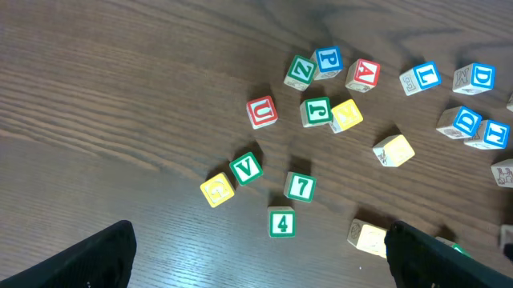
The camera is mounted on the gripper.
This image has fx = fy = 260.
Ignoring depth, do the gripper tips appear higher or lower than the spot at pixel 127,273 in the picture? higher
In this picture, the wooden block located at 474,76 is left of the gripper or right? right
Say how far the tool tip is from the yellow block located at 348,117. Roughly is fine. roughly 10 in
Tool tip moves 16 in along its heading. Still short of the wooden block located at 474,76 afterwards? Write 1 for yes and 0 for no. 0
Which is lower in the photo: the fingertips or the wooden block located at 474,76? the fingertips
